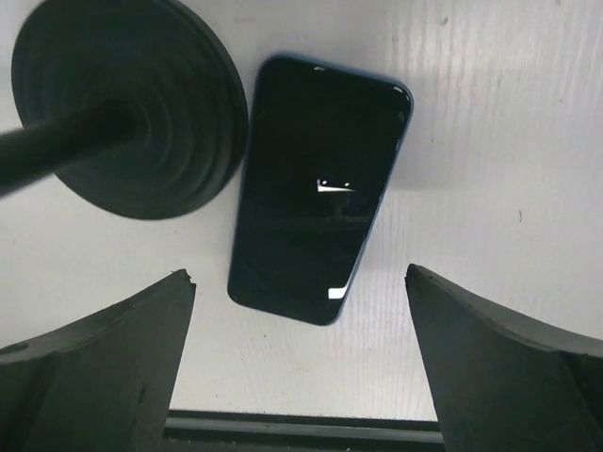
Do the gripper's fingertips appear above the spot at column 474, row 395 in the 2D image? Yes.
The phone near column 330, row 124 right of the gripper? Yes.
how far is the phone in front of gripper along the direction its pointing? 68 millimeters.
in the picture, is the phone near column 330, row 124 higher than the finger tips Yes.
